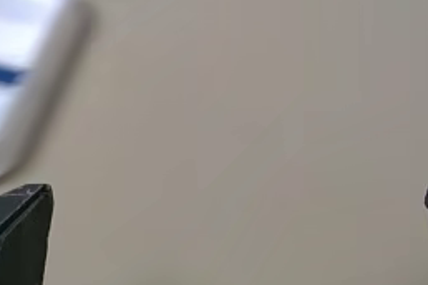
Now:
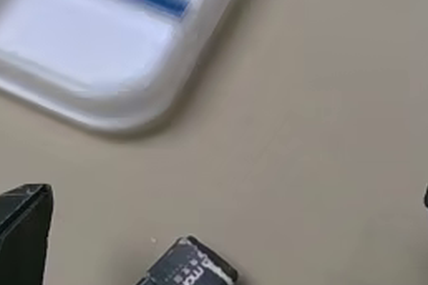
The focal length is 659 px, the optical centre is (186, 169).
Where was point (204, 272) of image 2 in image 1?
out of view
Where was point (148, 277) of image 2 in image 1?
out of view
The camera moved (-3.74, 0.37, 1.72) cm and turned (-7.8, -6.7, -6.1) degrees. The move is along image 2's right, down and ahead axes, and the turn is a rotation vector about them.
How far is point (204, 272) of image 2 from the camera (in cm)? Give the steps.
In image 1: out of view, so can't triangulate
Depth by eye ≈ 15.2 cm
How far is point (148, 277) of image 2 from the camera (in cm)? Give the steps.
In image 1: out of view, so can't triangulate
Depth by eye ≈ 15.1 cm
